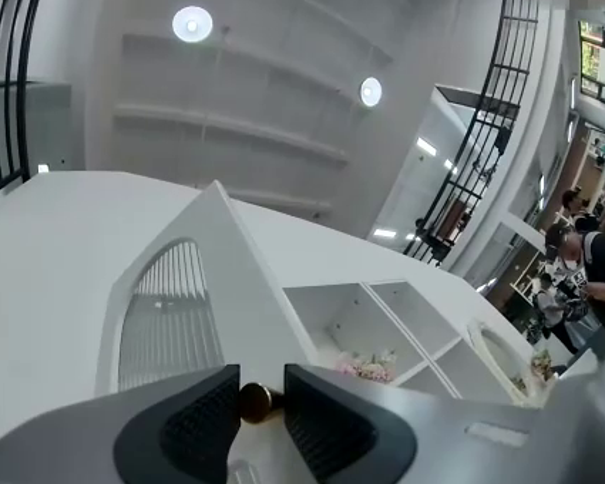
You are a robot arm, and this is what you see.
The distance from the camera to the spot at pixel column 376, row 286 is 73 cm.
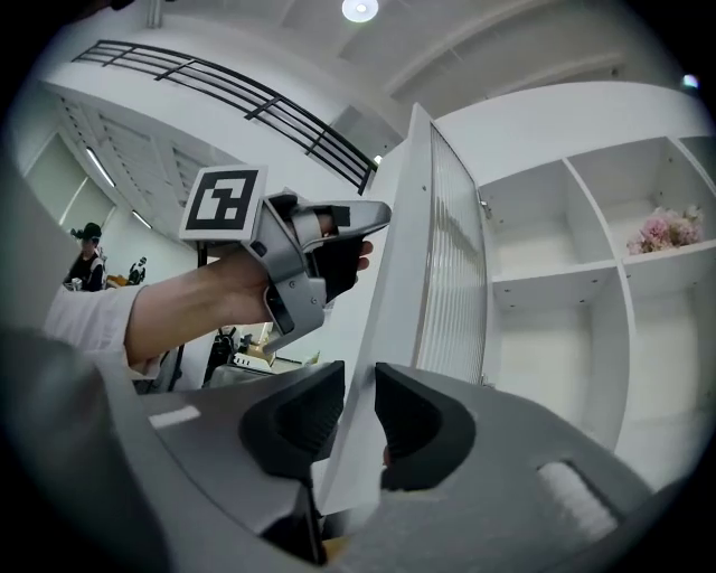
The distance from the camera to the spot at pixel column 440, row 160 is 24 cm.
